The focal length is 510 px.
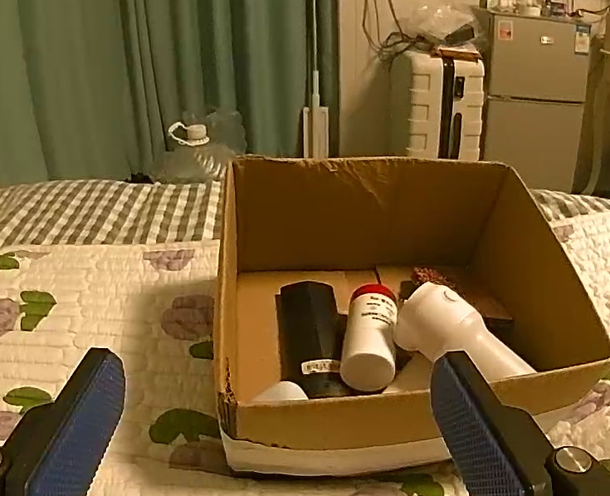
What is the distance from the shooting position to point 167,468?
27.2 centimetres

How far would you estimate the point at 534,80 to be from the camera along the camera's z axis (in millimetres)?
1591

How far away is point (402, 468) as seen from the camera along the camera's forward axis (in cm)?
29.2

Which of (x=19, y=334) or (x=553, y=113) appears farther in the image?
(x=553, y=113)

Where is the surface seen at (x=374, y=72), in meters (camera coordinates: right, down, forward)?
(0.294, -0.720, 2.016)

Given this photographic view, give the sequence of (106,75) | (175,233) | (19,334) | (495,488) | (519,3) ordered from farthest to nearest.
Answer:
(106,75), (519,3), (175,233), (19,334), (495,488)

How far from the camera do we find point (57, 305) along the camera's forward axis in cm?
36.8

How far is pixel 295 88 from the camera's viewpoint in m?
2.122

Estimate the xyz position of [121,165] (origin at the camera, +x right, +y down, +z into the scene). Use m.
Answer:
(-0.772, -0.344, 2.039)

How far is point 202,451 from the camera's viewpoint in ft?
0.965

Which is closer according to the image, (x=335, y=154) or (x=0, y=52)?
(x=0, y=52)

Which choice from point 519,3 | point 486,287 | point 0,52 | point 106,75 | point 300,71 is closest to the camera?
point 486,287

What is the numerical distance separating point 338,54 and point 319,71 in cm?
11.6

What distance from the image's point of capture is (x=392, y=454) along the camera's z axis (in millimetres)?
260

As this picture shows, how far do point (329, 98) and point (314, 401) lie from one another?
79.58 inches

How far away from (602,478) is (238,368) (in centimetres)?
29.5

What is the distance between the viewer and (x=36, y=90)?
1382 millimetres

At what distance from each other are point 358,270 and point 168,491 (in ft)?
0.793

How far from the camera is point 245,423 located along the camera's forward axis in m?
0.222

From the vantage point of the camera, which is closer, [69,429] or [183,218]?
[69,429]

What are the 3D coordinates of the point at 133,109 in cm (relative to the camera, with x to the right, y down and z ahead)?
(-75.5, -60.9, 210.5)

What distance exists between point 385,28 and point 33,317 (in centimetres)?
190.1

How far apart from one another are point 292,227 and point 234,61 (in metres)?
1.878
